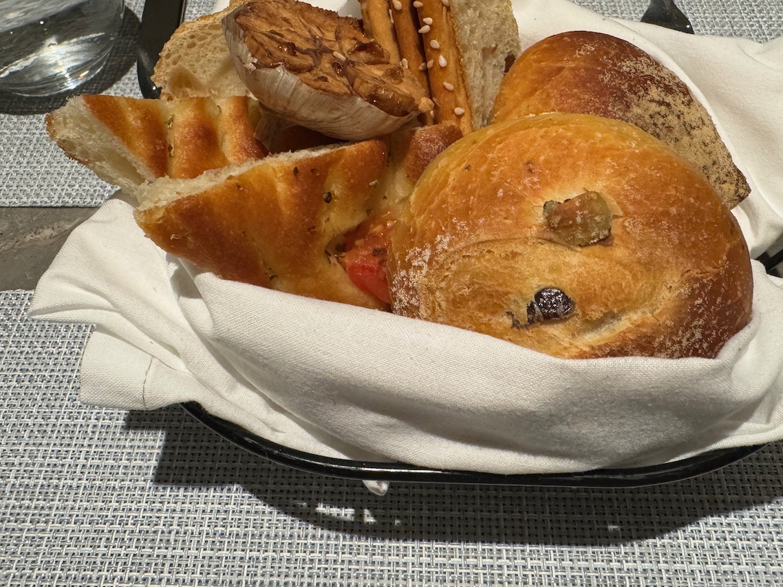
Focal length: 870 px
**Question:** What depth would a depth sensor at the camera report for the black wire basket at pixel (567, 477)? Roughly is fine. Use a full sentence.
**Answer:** Measured from the camera, the black wire basket at pixel (567, 477) is 24 centimetres away.

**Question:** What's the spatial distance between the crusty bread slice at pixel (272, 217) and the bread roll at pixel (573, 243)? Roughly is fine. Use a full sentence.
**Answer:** The distance from the crusty bread slice at pixel (272, 217) to the bread roll at pixel (573, 243) is 9 centimetres.

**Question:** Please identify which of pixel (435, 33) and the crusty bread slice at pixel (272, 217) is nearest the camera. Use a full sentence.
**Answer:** Between pixel (435, 33) and the crusty bread slice at pixel (272, 217), the one more in the foreground is the crusty bread slice at pixel (272, 217).

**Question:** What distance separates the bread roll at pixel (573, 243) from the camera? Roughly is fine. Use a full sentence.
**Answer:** The camera sees the bread roll at pixel (573, 243) at a depth of 24 centimetres.

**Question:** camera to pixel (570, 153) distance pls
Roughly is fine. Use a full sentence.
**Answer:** Pixel (570, 153) sits 25 centimetres from the camera.

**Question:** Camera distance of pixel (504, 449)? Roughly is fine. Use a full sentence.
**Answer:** From the viewpoint of this photo, pixel (504, 449) is 24 centimetres away.

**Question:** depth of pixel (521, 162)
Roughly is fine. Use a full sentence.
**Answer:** The camera's distance to pixel (521, 162) comes out to 25 centimetres.

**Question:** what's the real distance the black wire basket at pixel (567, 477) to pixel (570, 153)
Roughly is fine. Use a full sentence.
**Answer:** A string stretched from the black wire basket at pixel (567, 477) to pixel (570, 153) would measure 9 centimetres.

